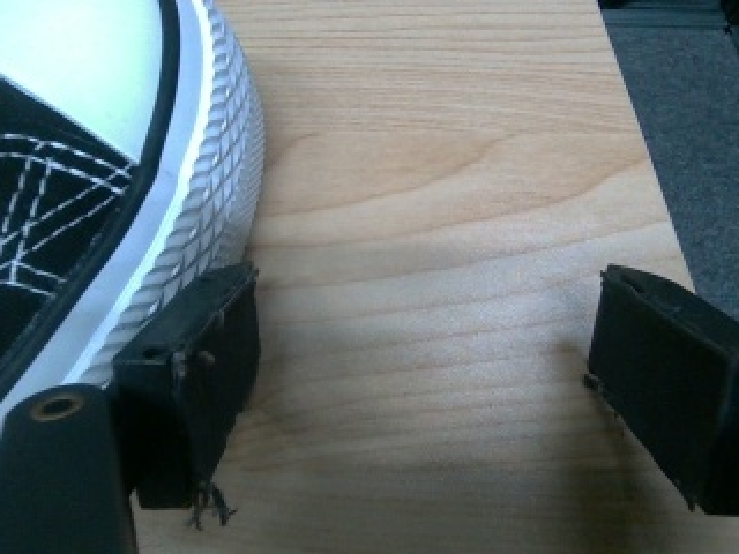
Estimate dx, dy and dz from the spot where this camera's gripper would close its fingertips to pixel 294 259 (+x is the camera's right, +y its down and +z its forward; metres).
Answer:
(-0.028, -0.013, 0.006)

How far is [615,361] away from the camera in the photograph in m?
0.083

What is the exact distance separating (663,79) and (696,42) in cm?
14.2

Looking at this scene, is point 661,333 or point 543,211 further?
point 543,211

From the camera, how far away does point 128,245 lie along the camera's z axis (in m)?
0.086

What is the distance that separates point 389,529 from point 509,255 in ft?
0.214

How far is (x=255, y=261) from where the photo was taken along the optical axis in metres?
0.118

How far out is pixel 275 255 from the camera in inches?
4.68

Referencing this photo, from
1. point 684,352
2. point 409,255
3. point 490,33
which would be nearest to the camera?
point 684,352

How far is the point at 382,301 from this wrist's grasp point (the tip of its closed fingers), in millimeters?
8

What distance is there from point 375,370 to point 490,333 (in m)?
0.027

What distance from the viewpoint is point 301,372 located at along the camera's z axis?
0.106 metres

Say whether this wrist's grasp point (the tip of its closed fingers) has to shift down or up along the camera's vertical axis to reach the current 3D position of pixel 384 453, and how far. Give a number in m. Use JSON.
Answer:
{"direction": "down", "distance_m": 0.026}

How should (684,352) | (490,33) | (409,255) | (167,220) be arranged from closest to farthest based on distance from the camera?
(684,352), (167,220), (409,255), (490,33)

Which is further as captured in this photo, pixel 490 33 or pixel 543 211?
pixel 490 33

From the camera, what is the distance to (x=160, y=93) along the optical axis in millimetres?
96

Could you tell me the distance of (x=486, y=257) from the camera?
11.8cm

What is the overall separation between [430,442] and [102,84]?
0.093 metres

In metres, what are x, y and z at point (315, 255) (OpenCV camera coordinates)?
(-0.013, -0.005, 0.119)

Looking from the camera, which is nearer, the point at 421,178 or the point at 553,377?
the point at 553,377

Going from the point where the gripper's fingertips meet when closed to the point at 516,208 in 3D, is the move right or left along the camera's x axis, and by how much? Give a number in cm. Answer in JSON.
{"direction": "right", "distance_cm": 2.6}

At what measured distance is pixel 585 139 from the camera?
0.444ft

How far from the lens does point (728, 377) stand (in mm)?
62

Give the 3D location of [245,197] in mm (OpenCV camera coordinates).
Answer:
(-27, -17, 110)

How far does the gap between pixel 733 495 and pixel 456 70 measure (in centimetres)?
12.4

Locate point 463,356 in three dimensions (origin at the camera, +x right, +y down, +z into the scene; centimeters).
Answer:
(2.0, 1.7, 10.7)

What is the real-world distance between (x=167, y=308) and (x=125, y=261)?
1.9 cm
